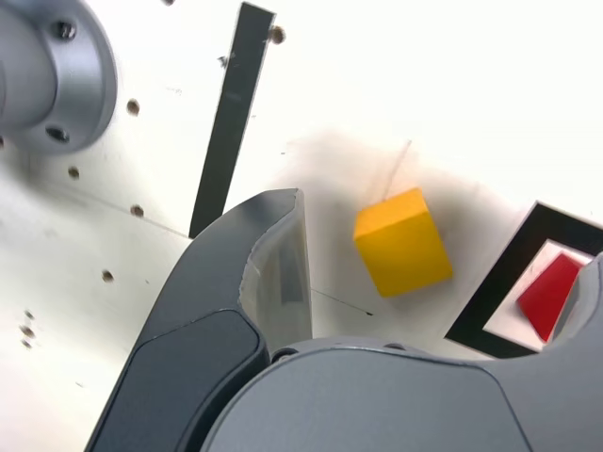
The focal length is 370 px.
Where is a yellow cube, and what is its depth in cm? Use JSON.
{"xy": [402, 241], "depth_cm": 18.5}
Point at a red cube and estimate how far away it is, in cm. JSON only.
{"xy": [548, 295], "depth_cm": 22.0}
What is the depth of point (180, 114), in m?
0.22
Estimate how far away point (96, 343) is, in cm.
31.7
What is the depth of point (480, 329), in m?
0.24
